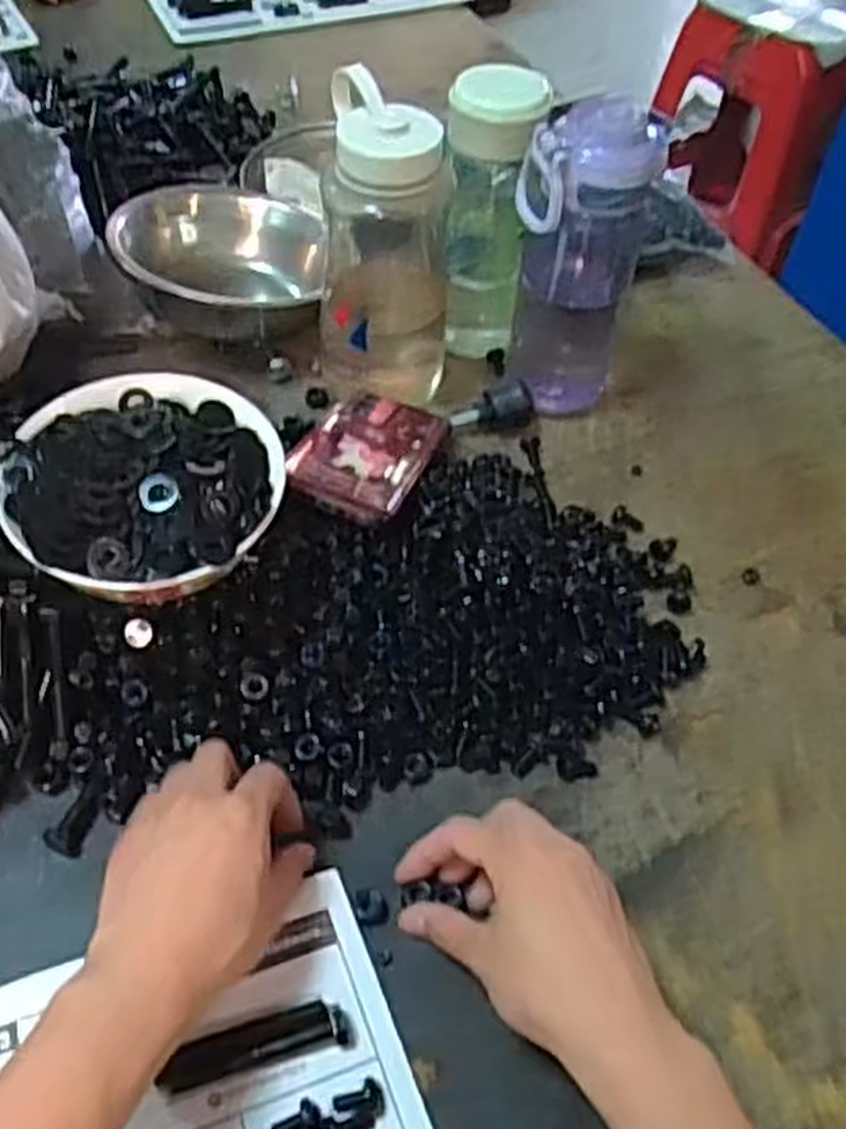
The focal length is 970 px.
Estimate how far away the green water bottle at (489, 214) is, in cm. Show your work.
Edges: (498, 63), (498, 353)
Real size ≈ 20.9 cm
Apparent size = 353 - 63 = 290 px
Distance = focal length * real size / apparent size = 970 * 20.9 / 290 = 69.9 cm
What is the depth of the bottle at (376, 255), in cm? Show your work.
Edges: (356, 62), (349, 397)
Real size ≈ 23.0 cm
Apparent size = sqrt((356 - 349)^2 + (397 - 62)^2) = 335 px
Distance = focal length * real size / apparent size = 970 * 23.0 / 335 = 66.6 cm
